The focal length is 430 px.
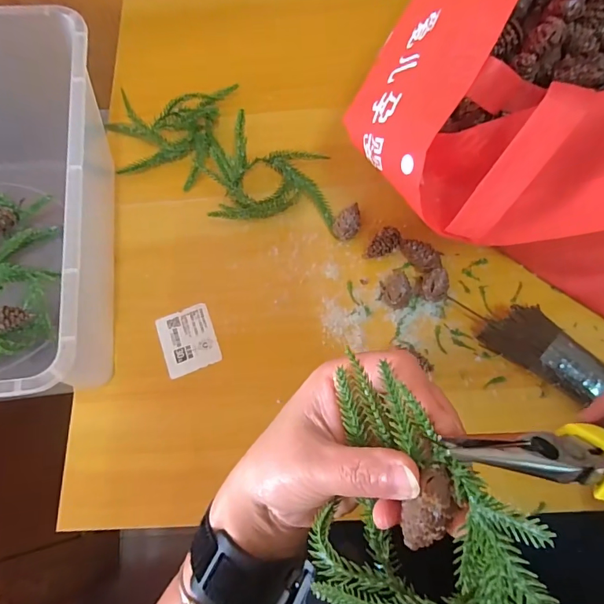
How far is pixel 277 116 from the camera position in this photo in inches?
18.41

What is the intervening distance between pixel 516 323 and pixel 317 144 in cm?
25.5

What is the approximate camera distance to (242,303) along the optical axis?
0.399 m

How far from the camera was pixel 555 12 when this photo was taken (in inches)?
12.95

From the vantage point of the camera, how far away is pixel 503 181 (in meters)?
0.254

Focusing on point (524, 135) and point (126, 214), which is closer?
point (524, 135)

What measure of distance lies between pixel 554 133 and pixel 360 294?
0.196 meters

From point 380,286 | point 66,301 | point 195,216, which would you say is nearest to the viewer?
point 66,301

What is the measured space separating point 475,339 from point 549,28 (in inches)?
9.62

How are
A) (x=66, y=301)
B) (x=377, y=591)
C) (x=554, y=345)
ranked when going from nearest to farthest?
1. (x=377, y=591)
2. (x=66, y=301)
3. (x=554, y=345)

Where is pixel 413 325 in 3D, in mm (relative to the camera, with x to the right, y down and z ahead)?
(98, 20, 374)

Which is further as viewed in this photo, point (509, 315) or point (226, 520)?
point (509, 315)

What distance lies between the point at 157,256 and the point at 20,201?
0.146 m

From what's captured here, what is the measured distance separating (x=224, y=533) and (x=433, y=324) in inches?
9.30

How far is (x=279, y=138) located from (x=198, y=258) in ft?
0.501

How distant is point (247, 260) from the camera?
0.413 metres

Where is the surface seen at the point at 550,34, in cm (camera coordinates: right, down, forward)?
(18.8, -20.2, 32.7)

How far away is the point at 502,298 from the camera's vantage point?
14.69 inches

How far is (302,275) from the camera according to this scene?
0.401 metres

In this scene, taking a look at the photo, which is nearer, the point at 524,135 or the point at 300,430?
the point at 300,430

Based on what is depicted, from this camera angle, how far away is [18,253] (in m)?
0.406

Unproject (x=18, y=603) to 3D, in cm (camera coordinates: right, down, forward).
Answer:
(-36.6, 39.0, 56.6)

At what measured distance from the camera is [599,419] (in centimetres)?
20.7
